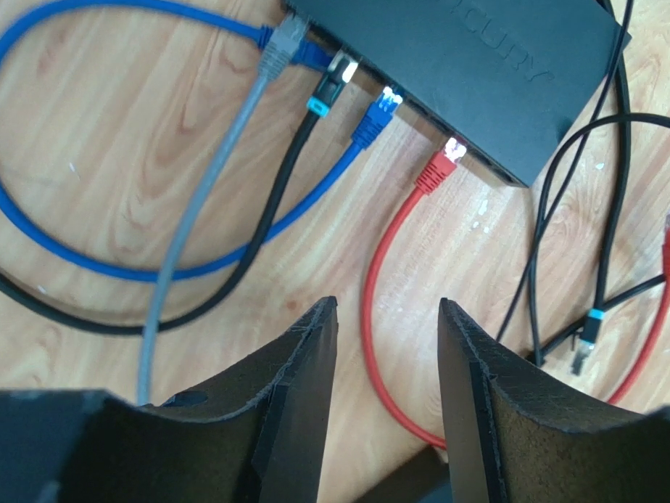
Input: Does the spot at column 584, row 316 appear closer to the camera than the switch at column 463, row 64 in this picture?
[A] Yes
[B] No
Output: B
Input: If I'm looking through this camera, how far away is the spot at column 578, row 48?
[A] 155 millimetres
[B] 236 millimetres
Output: B
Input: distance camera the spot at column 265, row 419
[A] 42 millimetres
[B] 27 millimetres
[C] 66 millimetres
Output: C
